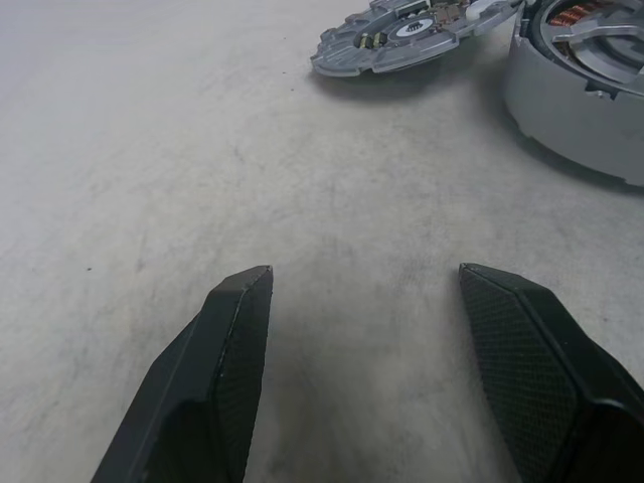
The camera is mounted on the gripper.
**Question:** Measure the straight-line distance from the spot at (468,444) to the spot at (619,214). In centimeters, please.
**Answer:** approx. 8.0 cm

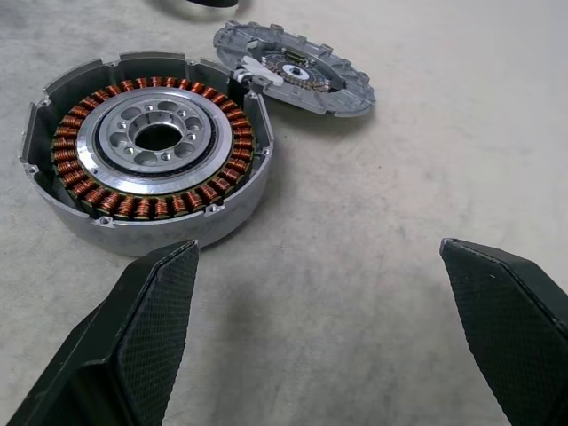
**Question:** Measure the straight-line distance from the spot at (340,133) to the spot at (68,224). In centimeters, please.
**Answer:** approx. 13.3 cm

